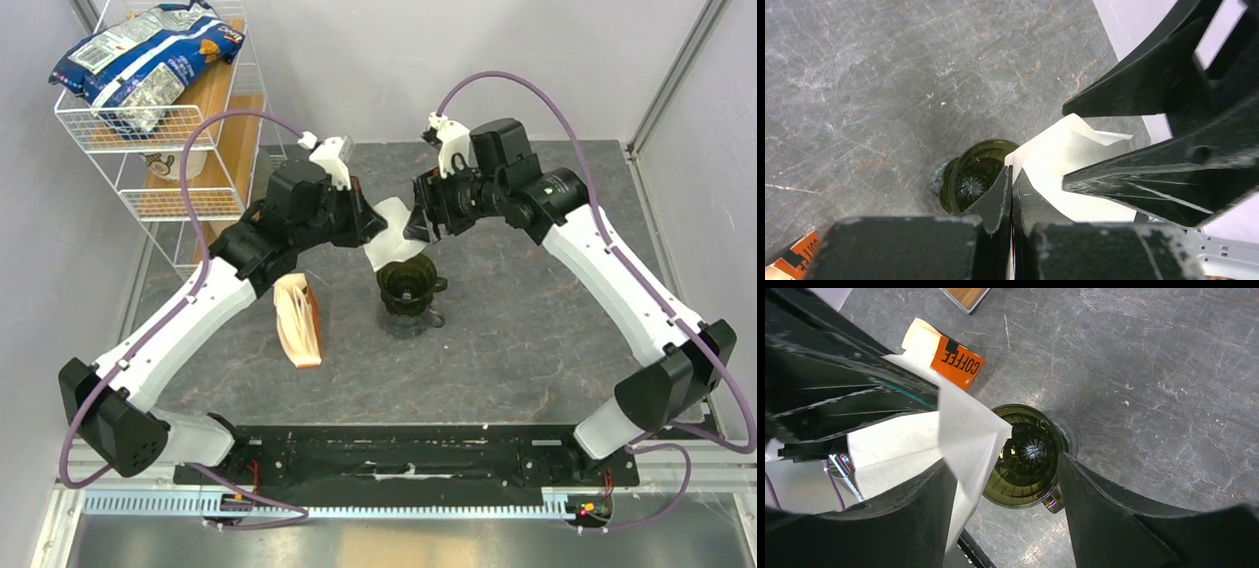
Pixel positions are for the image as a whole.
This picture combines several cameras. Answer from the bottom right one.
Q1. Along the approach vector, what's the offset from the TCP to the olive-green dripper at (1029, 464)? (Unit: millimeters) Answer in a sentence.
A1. The along-axis distance from the fingertips to the olive-green dripper at (1029, 464) works out to 89 mm.

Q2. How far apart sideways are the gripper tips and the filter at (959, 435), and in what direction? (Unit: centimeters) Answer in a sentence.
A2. The side-to-side move that centers the gripper on the filter at (959, 435) is 2.6 cm left.

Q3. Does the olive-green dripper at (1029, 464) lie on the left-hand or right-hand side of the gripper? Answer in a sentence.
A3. To reach the olive-green dripper at (1029, 464), the hand has to go right.

